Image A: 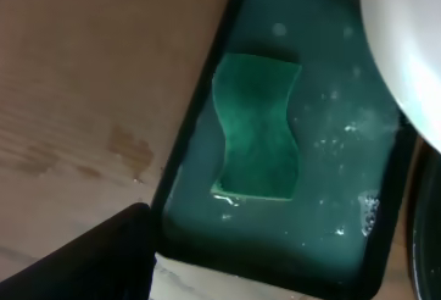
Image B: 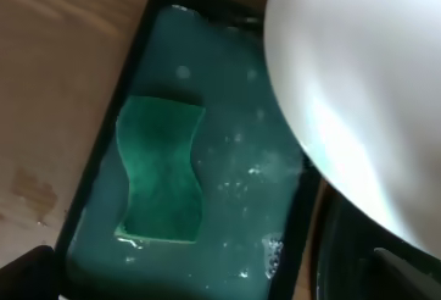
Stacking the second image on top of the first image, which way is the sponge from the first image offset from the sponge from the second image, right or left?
Right.

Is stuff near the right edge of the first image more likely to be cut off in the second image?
No.

